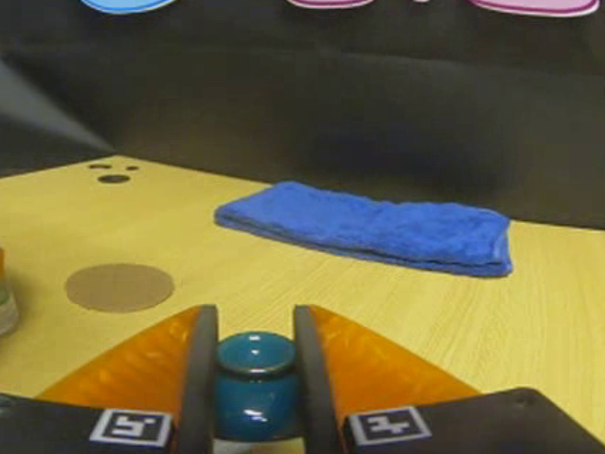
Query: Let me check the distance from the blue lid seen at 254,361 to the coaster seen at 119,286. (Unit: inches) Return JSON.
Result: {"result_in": 11.4}
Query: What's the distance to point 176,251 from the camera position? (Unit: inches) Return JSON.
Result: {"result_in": 17.9}
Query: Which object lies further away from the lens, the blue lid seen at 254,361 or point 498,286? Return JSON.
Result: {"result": "point 498,286"}
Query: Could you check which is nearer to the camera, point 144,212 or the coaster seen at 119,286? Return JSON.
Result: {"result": "coaster seen at 119,286"}
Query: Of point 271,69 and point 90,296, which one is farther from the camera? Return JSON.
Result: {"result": "point 271,69"}
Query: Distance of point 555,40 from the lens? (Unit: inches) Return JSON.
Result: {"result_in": 15.4}
